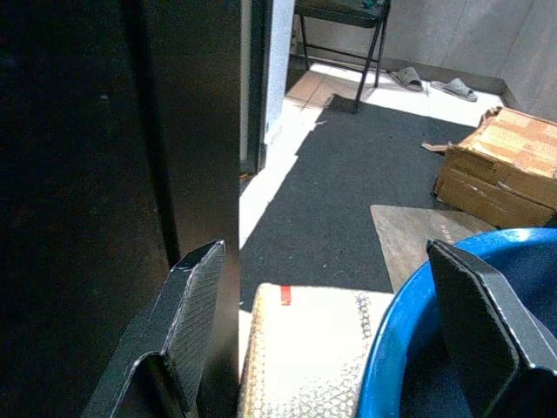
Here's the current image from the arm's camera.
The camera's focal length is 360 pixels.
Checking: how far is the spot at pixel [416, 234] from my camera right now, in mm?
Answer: 954
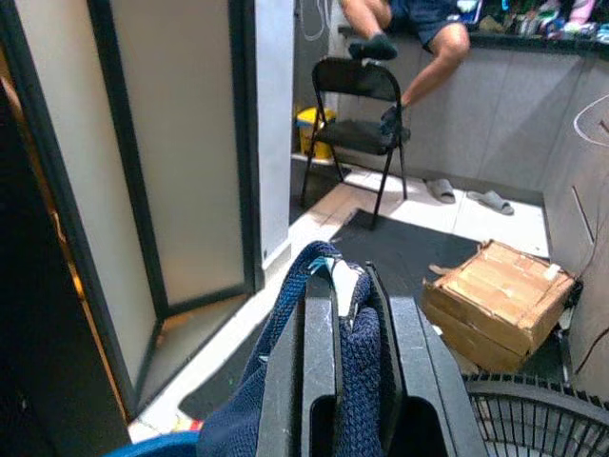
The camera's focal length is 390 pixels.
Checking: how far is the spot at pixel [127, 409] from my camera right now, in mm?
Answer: 914
